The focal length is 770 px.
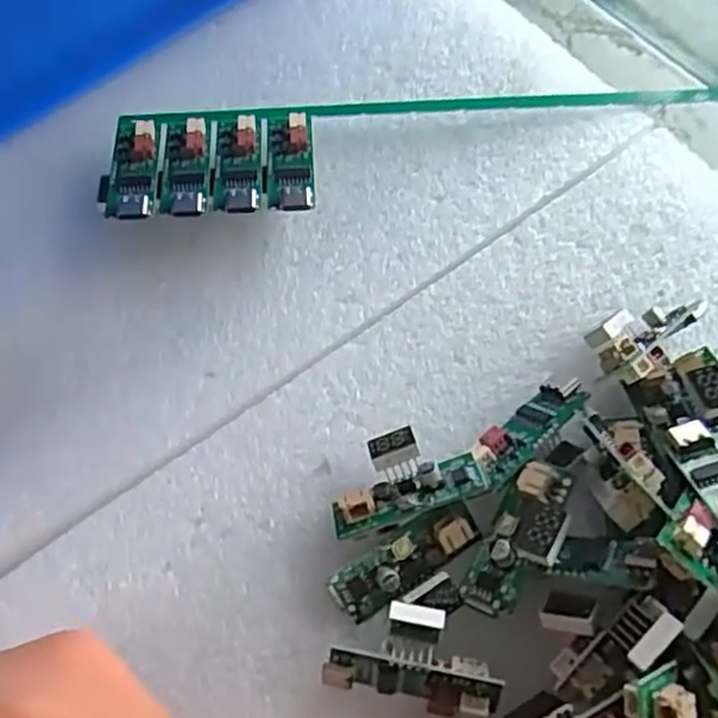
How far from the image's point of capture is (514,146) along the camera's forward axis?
242mm

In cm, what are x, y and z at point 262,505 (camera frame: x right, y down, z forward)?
(-2.5, 3.8, 19.7)

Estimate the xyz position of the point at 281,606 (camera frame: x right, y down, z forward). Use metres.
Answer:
(-0.019, 0.060, 0.187)

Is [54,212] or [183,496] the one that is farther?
[54,212]

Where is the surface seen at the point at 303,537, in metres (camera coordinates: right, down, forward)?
(-0.014, 0.045, 0.194)

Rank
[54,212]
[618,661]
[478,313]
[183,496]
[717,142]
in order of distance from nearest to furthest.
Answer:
[618,661] < [183,496] < [478,313] < [54,212] < [717,142]

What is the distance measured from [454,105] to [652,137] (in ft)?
0.205

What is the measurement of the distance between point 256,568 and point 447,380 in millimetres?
71

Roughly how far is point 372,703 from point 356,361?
0.281 ft

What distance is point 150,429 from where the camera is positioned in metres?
0.206

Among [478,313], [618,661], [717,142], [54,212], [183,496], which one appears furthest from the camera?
[717,142]

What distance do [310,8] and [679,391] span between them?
182 millimetres

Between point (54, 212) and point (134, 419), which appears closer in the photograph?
point (134, 419)

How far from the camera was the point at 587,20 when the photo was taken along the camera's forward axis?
1.008ft

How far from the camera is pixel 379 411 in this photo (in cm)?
20.8

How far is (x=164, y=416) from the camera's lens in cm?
20.8

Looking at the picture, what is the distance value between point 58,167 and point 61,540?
0.125m

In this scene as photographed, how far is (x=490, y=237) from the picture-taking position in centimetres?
22.8

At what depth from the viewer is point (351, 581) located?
0.607 feet

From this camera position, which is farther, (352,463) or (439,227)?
(439,227)

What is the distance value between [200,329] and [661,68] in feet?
0.687

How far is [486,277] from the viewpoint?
0.732ft

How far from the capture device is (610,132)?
243 millimetres
